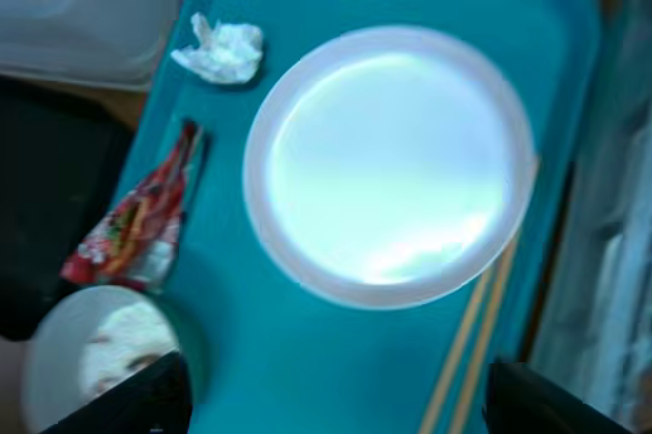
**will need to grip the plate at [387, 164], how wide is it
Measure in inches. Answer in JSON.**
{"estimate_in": 7.6}

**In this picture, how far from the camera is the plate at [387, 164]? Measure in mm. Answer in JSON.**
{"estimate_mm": 284}

